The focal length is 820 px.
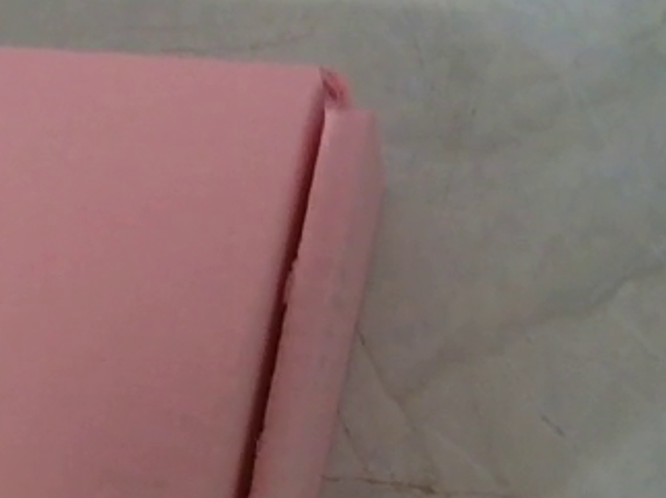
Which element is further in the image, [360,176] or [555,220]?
[555,220]

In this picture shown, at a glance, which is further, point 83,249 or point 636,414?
point 636,414

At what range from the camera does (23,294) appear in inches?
4.20

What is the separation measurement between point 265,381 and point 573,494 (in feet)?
0.212

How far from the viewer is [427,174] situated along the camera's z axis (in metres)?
0.153

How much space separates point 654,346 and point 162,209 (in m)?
0.084

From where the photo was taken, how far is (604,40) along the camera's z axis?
0.499 feet

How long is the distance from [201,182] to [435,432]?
0.210 ft

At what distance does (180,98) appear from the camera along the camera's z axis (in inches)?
4.55

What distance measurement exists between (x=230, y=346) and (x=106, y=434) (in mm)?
19

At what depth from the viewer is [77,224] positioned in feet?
0.361

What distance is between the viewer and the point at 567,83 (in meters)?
0.152

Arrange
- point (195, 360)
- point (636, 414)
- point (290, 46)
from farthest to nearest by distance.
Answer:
1. point (290, 46)
2. point (636, 414)
3. point (195, 360)

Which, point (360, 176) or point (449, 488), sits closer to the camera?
point (360, 176)

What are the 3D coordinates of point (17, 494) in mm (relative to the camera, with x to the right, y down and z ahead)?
(-40, 31, 95)

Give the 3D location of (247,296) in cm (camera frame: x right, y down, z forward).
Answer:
(-1.1, 0.6, 10.3)

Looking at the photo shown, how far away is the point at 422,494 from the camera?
14.2 cm

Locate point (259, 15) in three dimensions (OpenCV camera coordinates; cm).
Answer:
(-1.5, -4.5, 16.4)

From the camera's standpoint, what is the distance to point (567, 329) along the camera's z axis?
14.4 cm

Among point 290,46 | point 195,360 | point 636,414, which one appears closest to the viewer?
point 195,360

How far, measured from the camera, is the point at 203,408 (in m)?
0.098

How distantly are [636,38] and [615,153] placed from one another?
0.020 m

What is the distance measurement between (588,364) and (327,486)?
0.160 feet
